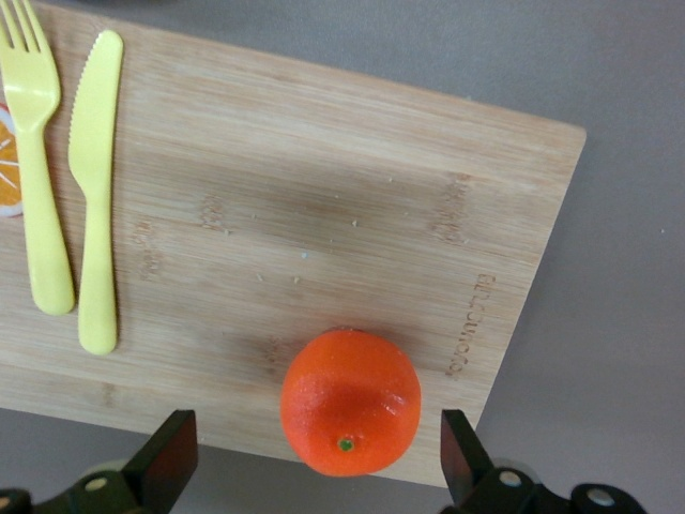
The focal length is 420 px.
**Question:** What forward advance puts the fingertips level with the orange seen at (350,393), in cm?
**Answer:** 3.1 centimetres

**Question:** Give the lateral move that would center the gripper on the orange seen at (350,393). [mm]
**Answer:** 12 millimetres to the right

